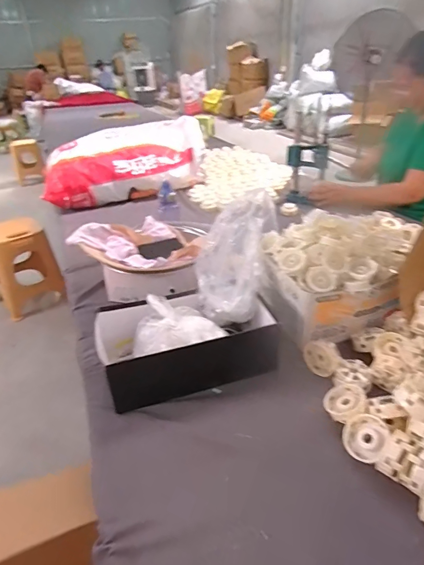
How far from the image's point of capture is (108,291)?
986 mm

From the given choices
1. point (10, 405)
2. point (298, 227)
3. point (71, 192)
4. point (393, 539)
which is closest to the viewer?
point (393, 539)

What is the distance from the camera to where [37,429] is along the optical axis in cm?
163.2

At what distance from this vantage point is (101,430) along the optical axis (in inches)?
25.83

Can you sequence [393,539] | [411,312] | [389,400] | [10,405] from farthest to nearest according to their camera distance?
[10,405]
[411,312]
[389,400]
[393,539]

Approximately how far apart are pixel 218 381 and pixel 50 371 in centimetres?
129.9

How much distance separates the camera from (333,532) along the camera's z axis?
0.52 metres

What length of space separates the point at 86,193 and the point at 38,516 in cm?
109.6

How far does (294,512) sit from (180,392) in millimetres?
264

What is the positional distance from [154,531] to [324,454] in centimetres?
27.6

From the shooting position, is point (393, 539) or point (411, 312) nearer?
point (393, 539)

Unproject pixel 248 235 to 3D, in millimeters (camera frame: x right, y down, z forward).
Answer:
(83, -107, 877)

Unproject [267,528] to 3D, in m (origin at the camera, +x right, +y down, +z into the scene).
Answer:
(0.075, 0.335, 0.521)

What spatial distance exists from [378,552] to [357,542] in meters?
0.03

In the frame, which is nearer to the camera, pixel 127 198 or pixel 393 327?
pixel 393 327

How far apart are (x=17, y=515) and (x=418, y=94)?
1884 mm

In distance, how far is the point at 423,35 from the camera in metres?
1.29

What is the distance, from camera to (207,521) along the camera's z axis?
0.52 m

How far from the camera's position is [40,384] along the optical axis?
1.74 meters

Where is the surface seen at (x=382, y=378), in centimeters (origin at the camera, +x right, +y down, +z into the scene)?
(30.8, 17.4, 69.3)

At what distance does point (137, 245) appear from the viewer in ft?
3.28

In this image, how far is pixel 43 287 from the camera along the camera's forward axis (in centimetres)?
211.9

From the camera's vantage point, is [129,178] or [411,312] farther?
[129,178]
